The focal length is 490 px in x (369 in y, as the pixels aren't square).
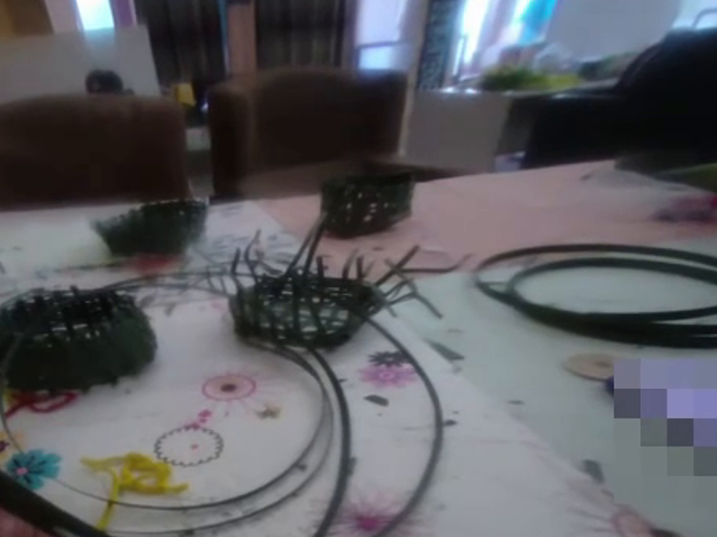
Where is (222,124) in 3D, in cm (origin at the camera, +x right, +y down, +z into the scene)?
(-42.9, -57.1, 167.5)

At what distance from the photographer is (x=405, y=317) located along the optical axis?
60.0 cm

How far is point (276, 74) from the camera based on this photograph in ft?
5.67

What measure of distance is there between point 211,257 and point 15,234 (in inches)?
18.28

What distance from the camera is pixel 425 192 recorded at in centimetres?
121.3

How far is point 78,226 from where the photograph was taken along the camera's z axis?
97.1 cm

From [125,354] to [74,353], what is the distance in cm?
5.3

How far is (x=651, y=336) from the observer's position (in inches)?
23.55

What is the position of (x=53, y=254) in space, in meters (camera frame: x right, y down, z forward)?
(-0.537, -0.054, 0.819)

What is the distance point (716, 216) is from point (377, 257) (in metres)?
0.53

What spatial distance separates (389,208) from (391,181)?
0.05 meters

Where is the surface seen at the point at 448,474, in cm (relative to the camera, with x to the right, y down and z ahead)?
(6.8, 18.9, 33.9)

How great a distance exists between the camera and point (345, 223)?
2.982 feet

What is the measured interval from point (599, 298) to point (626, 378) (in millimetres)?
210

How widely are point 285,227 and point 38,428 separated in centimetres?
70.8

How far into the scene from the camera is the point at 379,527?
0.28 m

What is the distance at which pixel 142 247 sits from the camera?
0.81m

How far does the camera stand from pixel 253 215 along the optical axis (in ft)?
3.51
